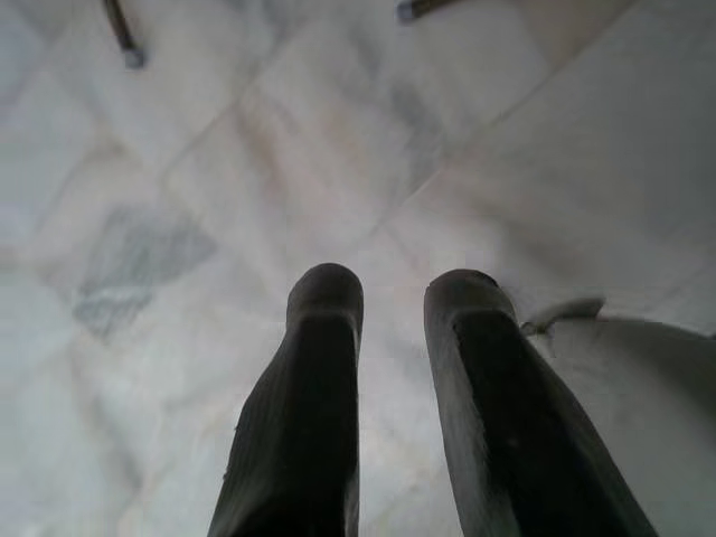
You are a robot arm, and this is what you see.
Input: Give me the depth of pixel <114, 480>.
A: 17 inches B: 28 inches C: 47 inches D: 10 inches
Output: B
Input: ok so pixel <417, 36> and pixel <47, 172>, which one is further away from the camera in this shot
A: pixel <47, 172> B: pixel <417, 36>
Output: A
Input: Does pixel <410, 348> sit beyond the 20 inches mark from the camera?
A: No B: Yes
Output: B
Input: the depth at pixel <291, 157>?
A: 25 inches B: 49 inches
Output: A
Input: How far apart, point to point, are pixel <417, 36> and pixel <410, 348>?
A: 16 inches B: 35 inches C: 24 inches D: 11 inches
Output: A
